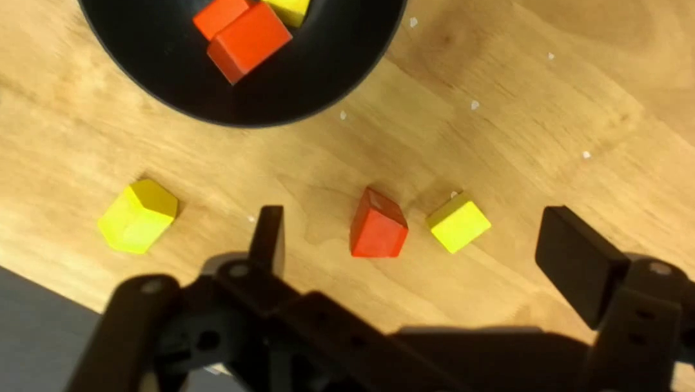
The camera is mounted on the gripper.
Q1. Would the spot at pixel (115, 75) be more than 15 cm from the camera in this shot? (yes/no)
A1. yes

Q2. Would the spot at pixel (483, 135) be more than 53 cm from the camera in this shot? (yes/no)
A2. no

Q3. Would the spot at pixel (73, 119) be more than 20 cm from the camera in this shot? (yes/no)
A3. yes

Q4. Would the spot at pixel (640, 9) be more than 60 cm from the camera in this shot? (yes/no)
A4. no

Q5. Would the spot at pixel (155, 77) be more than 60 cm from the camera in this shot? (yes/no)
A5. no

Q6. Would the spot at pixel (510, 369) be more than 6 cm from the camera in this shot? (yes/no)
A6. yes

